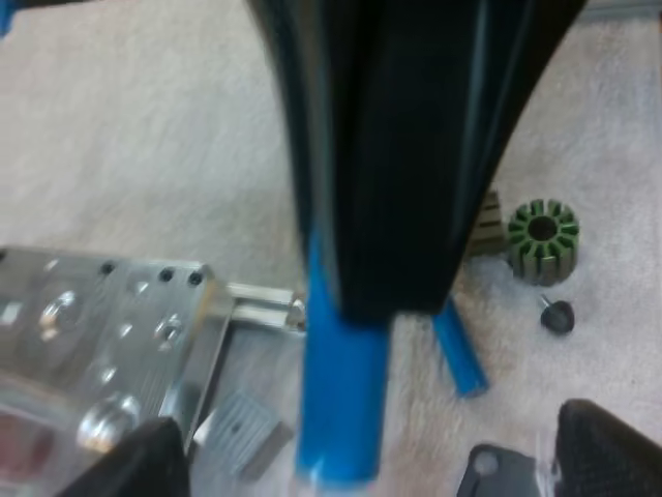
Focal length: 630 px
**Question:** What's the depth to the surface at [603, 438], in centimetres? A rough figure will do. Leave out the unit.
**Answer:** 8

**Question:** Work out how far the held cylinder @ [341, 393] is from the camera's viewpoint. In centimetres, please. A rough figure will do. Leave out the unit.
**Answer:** 12

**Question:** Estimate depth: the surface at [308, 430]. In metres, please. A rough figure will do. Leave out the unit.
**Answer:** 0.13

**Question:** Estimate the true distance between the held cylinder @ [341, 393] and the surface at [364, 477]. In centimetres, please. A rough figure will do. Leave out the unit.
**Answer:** 2

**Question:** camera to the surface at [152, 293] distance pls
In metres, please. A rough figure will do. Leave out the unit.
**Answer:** 0.40

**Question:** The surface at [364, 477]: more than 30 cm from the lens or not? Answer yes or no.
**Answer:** No.

